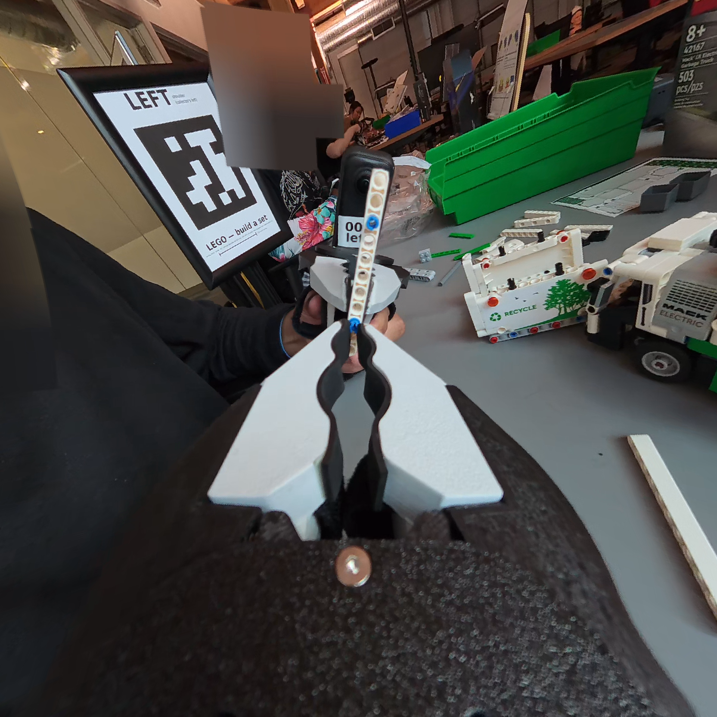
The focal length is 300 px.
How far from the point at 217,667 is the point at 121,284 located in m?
0.443

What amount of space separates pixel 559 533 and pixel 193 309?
1.578 ft

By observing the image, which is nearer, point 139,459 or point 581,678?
point 581,678

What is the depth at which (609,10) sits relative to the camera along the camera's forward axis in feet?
12.619

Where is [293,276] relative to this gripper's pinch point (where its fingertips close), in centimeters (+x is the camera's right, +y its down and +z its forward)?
(-22.0, -26.6, 87.4)

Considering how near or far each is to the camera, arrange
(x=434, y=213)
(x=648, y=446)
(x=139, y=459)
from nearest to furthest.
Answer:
(x=648, y=446), (x=139, y=459), (x=434, y=213)

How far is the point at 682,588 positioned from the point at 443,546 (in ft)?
0.502

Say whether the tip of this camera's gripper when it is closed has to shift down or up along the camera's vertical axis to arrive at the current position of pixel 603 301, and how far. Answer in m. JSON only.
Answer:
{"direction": "up", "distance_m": 0.021}

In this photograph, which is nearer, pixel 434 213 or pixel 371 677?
pixel 371 677

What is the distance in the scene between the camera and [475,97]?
1.159m

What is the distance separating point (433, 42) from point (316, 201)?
5838mm

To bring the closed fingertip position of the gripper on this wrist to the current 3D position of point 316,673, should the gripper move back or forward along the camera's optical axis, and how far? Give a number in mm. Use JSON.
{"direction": "back", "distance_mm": 113}

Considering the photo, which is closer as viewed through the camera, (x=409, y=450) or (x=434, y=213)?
(x=409, y=450)

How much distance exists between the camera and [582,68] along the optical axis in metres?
3.585

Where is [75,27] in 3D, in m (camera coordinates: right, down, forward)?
(-2.017, -2.360, 2.145)

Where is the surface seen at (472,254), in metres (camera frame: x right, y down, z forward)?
(0.158, -0.144, 0.417)

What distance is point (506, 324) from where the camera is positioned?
10.19 inches

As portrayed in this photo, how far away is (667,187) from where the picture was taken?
12.78 inches

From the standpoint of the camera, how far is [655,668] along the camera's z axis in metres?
0.042

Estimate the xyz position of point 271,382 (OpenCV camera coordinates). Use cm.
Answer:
(-2.8, 0.8, 9.7)

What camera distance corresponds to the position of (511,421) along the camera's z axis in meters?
0.210

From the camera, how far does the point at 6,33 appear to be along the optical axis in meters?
2.071

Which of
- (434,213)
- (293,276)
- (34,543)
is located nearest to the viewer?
(34,543)

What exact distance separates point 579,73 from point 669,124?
498.9 centimetres

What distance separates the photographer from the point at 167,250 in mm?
2232

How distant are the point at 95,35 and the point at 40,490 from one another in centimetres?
358.6

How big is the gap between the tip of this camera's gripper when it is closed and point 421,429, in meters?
0.082
